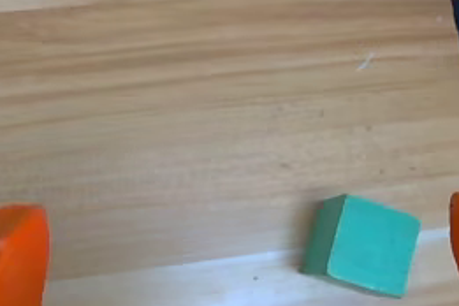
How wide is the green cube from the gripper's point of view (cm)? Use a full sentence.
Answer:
The green cube is roughly 5.5 cm across.
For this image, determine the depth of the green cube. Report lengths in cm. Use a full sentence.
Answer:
In camera coordinates, the green cube has a depth of 32.6 cm.
